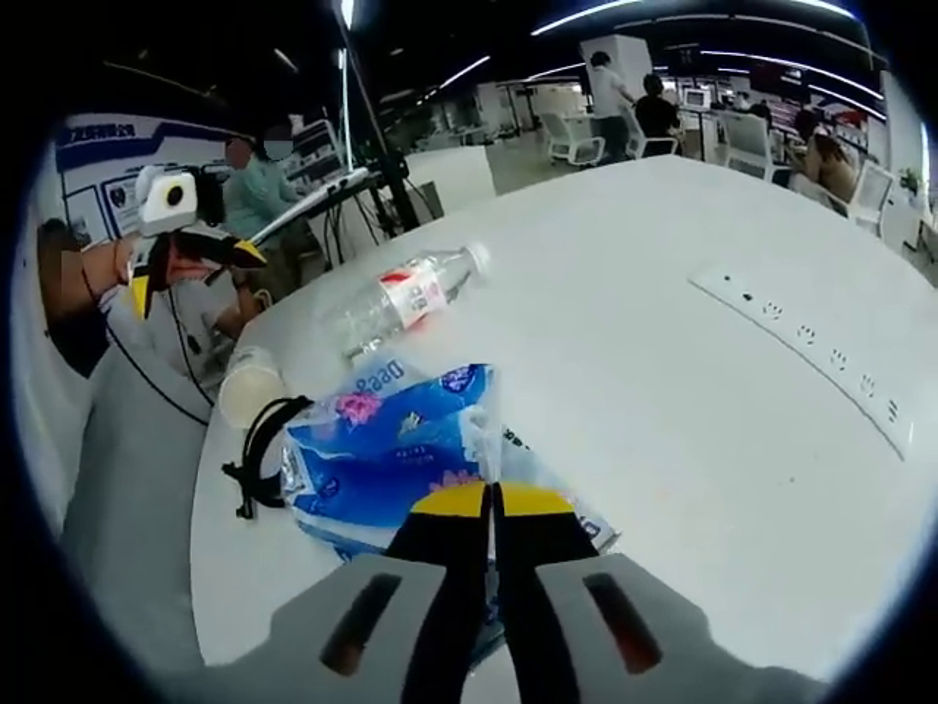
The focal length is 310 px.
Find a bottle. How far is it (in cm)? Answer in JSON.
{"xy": [425, 285], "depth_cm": 28.0}
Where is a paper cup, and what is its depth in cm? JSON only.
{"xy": [252, 385], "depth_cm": 23.1}
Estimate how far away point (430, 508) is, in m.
0.089
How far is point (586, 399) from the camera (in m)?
0.191
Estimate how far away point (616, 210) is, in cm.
41.1
